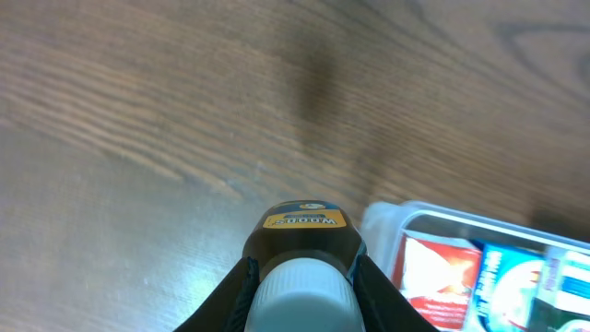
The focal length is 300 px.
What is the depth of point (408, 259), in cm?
26.1
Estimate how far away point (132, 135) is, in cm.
28.1
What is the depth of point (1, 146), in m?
0.27
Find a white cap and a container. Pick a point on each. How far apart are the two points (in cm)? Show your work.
White cap: pixel (304, 301), depth ≈ 7.2 cm
Container: pixel (420, 217), depth ≈ 30.3 cm
Offset in the image plane ≈ 12.5 cm
Depth offset = 30.3 − 7.2 = 23.1 cm
Distance = √(offset in the image plane² + depth offset²) = √(12.5² + 23.1²) = 26.3 cm
